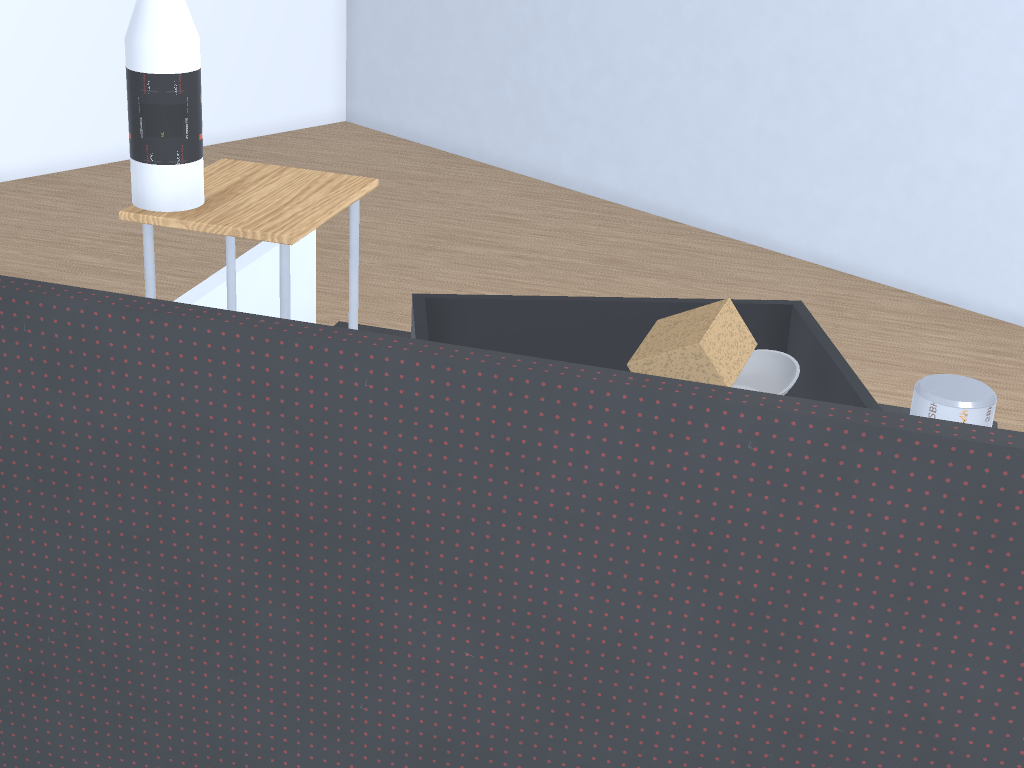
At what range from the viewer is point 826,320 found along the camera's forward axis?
12.793 ft

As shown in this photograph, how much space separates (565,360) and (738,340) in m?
0.229

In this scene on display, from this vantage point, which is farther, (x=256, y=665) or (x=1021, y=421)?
(x=1021, y=421)

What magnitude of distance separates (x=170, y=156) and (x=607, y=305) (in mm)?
490

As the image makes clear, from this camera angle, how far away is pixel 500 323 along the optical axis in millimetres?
1570

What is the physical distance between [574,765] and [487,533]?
0.144m

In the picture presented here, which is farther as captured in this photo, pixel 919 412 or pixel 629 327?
pixel 629 327

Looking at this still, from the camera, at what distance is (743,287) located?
4.101m

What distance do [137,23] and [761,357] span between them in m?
0.664

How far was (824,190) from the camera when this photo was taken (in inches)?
166.82

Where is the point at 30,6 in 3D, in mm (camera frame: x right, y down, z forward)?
(-1406, -1102, 4545)

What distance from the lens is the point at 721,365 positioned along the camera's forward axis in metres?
1.393

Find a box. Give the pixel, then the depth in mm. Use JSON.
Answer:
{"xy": [697, 346], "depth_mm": 1379}

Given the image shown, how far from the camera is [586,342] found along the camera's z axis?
1586 millimetres

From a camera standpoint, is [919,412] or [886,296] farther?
[886,296]

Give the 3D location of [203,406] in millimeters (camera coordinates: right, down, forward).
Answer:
(-165, 12, 835)

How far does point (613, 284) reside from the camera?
4071mm

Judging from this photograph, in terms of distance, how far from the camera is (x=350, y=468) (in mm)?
823
